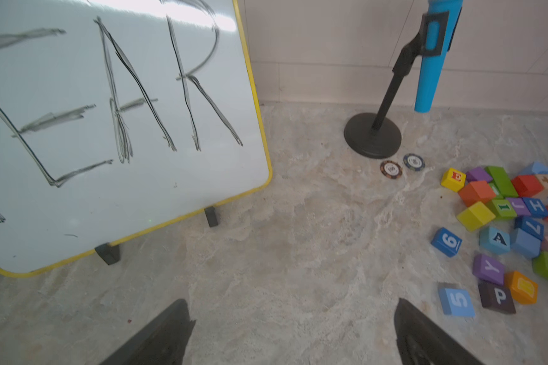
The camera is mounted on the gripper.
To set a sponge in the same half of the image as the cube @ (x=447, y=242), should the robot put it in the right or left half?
right

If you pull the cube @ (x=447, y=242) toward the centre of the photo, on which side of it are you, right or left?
left

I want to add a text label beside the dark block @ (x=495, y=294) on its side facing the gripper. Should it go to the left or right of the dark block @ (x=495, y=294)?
left

